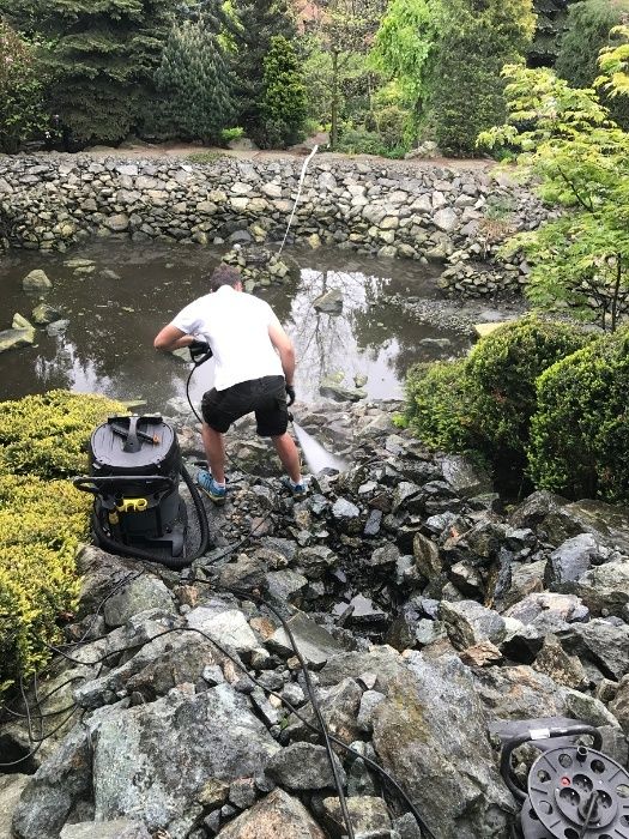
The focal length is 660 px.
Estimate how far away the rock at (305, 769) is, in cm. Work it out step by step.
Opposite edges: (264, 771), (340, 762)
True size ≈ 23.4 cm
Apparent size = √((340 − 264)² + (771 − 762)²) = 77 px
Distance from the camera = focal length × true size / apparent size = 660 × 23.4 / 77 = 200.6 cm
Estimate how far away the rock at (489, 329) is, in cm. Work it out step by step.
Opposite edges: (473, 326), (505, 322)
True size ≈ 42.0 cm
Apparent size = √((505 − 473)² + (326 − 322)²) = 32 px
Distance from the camera = focal length × true size / apparent size = 660 × 42.0 / 32 = 866.2 cm
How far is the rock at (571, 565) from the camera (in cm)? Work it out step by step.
Opposite edges: (546, 585), (594, 538)
True size ≈ 35.0 cm
Apparent size = √((594 − 546)² + (585 − 538)²) = 67 px
Distance from the camera = focal length × true size / apparent size = 660 × 35.0 / 67 = 344.8 cm
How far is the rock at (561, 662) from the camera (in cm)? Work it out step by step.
Opposite edges: (538, 652), (589, 683)
True size ≈ 23.9 cm
Apparent size = √((589 − 538)² + (683 − 652)²) = 60 px
Distance from the camera = focal length × true size / apparent size = 660 × 23.9 / 60 = 262.9 cm
